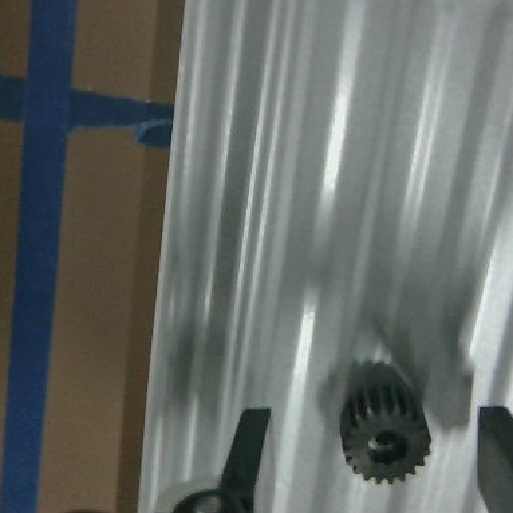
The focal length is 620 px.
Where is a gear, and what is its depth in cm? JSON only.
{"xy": [383, 423], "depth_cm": 14.7}
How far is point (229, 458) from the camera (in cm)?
13.0
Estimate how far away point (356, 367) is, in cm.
15.7
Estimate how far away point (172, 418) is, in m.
0.158
